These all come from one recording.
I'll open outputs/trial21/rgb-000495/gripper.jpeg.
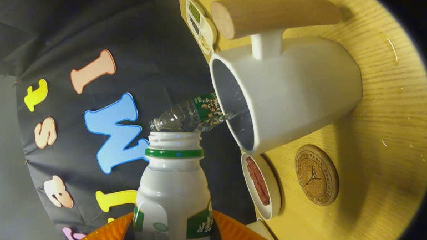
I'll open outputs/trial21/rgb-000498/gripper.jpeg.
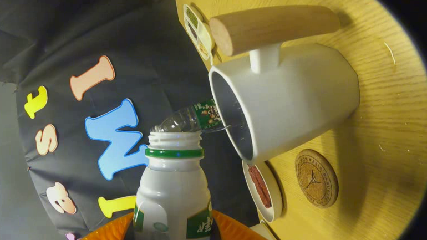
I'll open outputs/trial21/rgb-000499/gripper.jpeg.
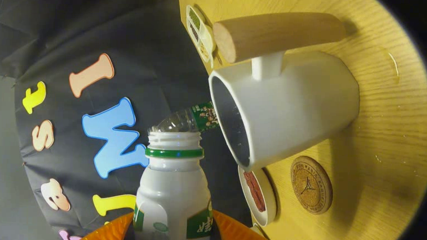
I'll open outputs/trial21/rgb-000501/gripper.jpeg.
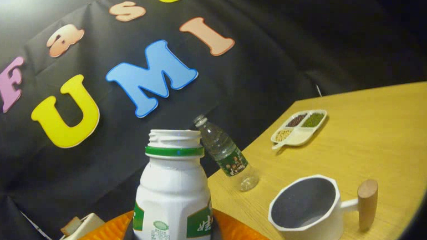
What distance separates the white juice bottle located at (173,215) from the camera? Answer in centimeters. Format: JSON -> {"estimate_cm": 8.5}
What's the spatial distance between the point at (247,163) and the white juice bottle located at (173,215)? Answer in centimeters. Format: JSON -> {"estimate_cm": 31.6}
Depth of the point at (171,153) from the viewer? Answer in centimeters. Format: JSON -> {"estimate_cm": 9.6}
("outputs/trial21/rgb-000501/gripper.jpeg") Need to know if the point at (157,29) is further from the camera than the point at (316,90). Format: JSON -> {"estimate": false}
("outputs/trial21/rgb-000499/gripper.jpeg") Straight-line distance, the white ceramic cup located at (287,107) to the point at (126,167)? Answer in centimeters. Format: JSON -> {"estimate_cm": 81.2}
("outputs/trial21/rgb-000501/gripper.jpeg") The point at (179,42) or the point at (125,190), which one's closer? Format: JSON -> {"estimate": "point at (125,190)"}
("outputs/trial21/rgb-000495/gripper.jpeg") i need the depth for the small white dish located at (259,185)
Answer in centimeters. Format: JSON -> {"estimate_cm": 37.9}
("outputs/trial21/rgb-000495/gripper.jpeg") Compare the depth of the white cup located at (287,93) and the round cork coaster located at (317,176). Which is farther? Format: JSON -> {"estimate": "round cork coaster"}
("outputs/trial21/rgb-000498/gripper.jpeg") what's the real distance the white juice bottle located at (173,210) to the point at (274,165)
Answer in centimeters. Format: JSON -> {"estimate_cm": 28.0}
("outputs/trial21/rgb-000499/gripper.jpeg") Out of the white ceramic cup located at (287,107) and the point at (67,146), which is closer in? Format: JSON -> {"estimate": "white ceramic cup located at (287,107)"}
